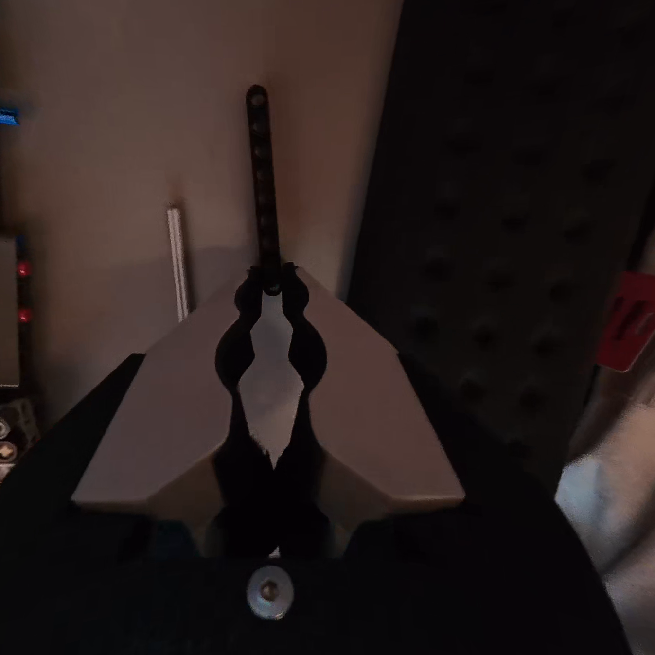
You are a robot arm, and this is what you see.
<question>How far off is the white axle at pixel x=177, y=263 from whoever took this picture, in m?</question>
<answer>It's about 0.137 m away.</answer>
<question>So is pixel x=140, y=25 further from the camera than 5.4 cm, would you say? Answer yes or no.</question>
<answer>Yes.</answer>
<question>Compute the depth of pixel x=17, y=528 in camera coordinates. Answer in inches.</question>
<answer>Approximately 2.2 in.</answer>
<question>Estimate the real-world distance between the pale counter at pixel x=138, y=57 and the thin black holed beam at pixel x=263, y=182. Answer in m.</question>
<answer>~0.058 m</answer>
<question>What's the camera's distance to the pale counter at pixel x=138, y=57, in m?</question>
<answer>It's about 0.122 m away.</answer>
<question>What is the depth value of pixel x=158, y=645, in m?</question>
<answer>0.044 m or so.</answer>
